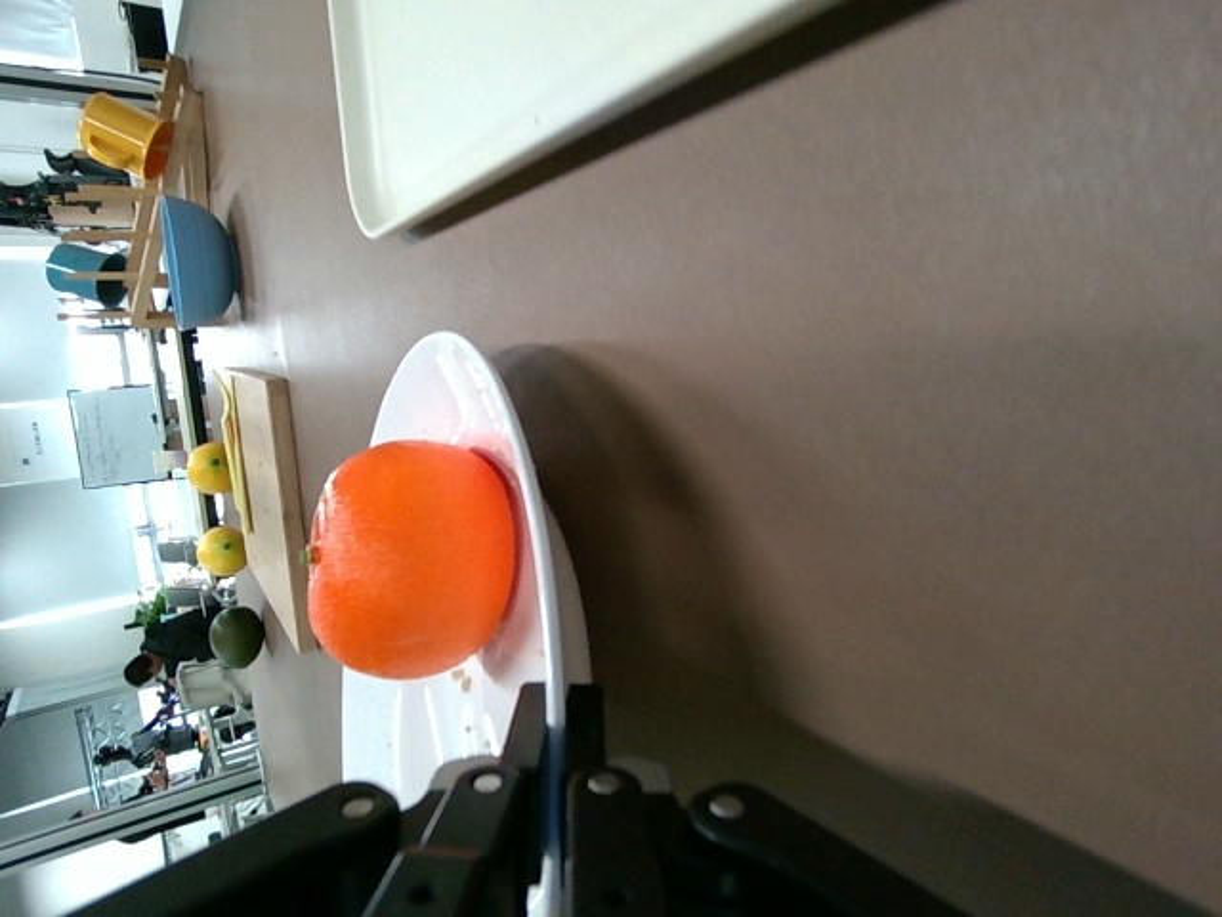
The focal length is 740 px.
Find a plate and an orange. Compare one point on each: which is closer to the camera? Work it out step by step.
Plate: at (417, 725), depth ≈ 28.6 cm
Orange: at (413, 539), depth ≈ 18.7 cm
Compare the depths: 18.7 < 28.6
Closer to the camera: orange
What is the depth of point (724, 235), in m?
0.150
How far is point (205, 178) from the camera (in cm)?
86.9
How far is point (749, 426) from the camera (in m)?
0.151
